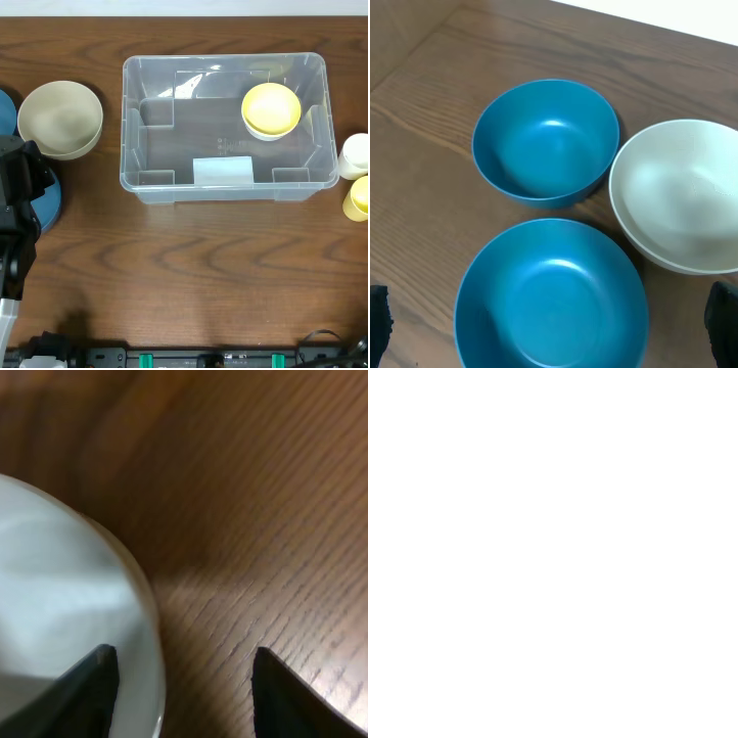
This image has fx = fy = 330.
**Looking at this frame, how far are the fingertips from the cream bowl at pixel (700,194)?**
13.6 in

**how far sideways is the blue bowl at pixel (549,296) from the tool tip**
Right: 0.3 in

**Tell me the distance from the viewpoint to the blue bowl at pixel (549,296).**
13.6 in

